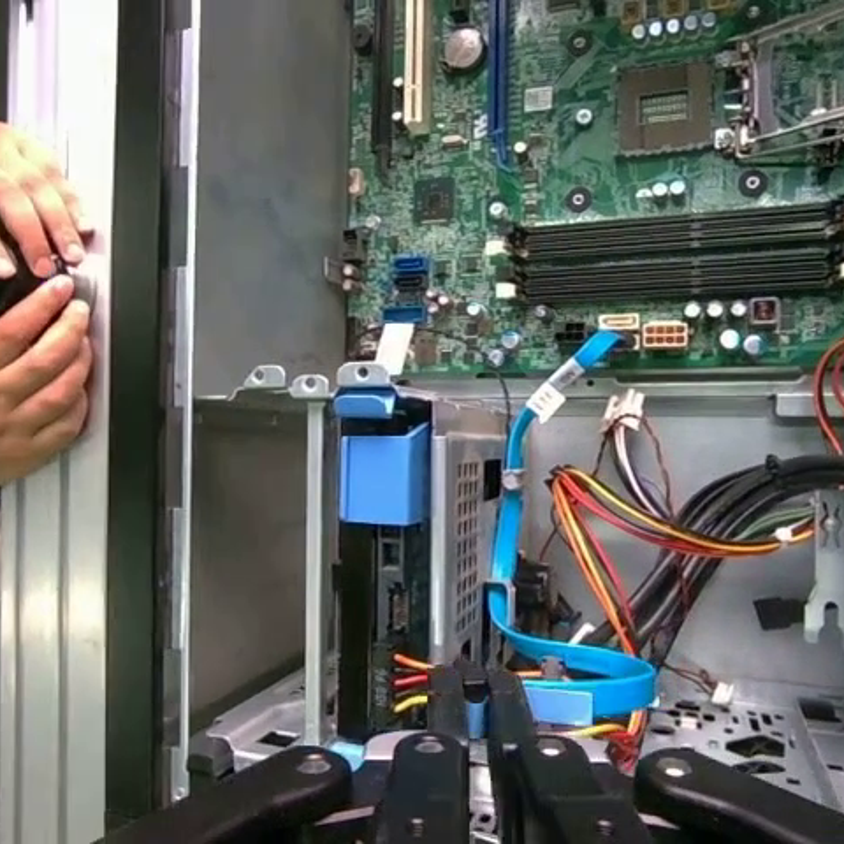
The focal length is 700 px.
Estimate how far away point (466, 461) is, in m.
0.236
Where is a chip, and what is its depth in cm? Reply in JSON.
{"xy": [433, 201], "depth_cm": 34.8}
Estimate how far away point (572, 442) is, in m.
0.332
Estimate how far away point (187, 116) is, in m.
0.218
